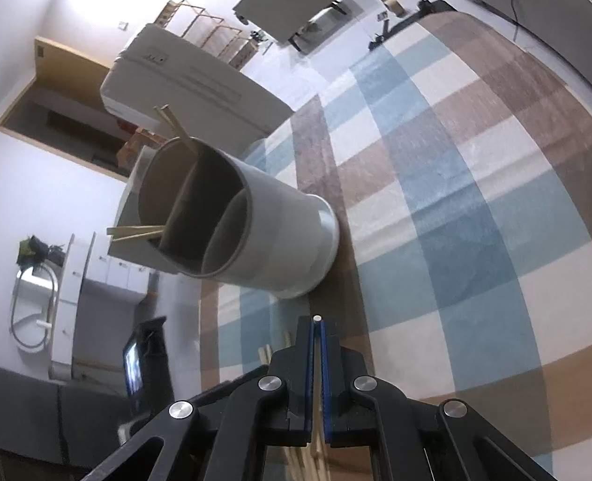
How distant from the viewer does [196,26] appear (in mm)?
1915

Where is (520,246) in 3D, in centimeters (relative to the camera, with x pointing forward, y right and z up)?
(15.6, 15.4, -0.2)

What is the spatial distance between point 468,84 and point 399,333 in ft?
0.815

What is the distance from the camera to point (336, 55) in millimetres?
1124

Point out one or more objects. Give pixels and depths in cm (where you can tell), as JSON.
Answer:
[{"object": "holder", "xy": [273, 230], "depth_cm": 22.9}, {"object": "single chopstick", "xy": [318, 319]}]

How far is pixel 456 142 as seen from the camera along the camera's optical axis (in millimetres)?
217

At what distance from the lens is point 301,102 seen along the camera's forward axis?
1.195 meters

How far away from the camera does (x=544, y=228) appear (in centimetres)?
14.4

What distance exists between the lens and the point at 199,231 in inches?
10.12

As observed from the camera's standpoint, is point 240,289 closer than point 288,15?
Yes

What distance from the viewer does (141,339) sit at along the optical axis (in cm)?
22.1

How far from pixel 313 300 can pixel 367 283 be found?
0.066 meters

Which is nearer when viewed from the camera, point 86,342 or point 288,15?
point 288,15

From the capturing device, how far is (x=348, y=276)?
0.265 meters

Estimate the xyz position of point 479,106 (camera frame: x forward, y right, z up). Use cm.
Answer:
(20.5, 16.6, 12.6)

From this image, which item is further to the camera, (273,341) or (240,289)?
(240,289)

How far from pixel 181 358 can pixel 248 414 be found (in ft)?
4.798

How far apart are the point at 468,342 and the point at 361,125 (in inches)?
10.23
